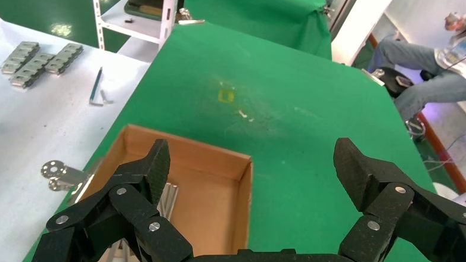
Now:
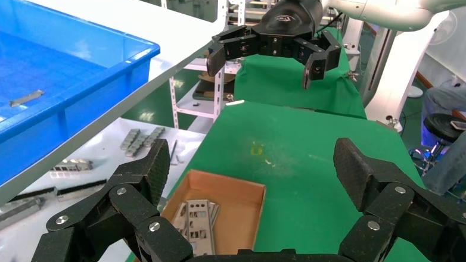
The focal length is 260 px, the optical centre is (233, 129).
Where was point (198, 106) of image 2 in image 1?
[132, 24]
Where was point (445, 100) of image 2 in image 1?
[394, 54]
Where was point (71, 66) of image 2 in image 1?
out of view
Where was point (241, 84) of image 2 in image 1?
[192, 1]
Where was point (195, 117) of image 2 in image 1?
[128, 37]
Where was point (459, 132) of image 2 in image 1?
[402, 88]
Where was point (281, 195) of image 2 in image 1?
[266, 165]
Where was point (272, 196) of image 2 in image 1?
[254, 167]
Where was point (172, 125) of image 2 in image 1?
[95, 45]
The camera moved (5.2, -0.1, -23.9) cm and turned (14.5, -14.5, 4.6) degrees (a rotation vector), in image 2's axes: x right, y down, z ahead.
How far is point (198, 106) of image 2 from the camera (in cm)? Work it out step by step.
Match in image 1: (132, 24)
Lens distortion: small
Corrected for the turn = (132, 24) rotated by (-14.5, 14.5, -4.6) degrees = (202, 104)
Disparity in x = 202 - 198 = 4 px, too small to triangulate
Depth ≈ 194.2 cm
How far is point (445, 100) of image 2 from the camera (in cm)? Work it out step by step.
Match in image 1: (394, 54)
Lens distortion: small
Corrected for the turn = (394, 54) rotated by (-14.5, 14.5, -4.6) degrees = (486, 96)
Disparity in x = 486 - 445 = 41 px
Pixels from centre = 486 - 233 = 253 px
Depth = (focal length × move right - pixels from centre × move ahead) / disparity = (260 × 5.2 - 253 × (-23.9)) / 41 = (1352 - (-6046.7)) / 41 = 7398.7 / 41 = 180.5 cm
